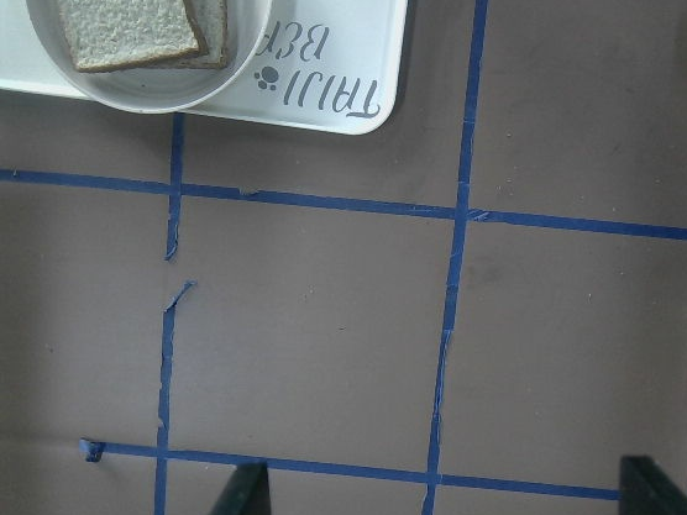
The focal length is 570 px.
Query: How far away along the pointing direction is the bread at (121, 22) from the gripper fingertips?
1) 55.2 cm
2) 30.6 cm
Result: 2
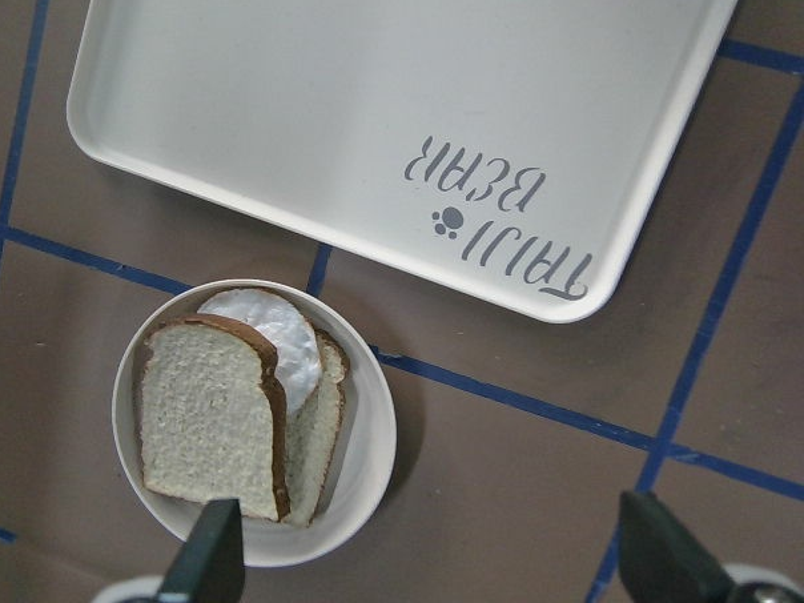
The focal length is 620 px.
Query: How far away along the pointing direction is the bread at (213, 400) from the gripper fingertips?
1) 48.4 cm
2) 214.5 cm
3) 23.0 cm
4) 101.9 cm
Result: 3
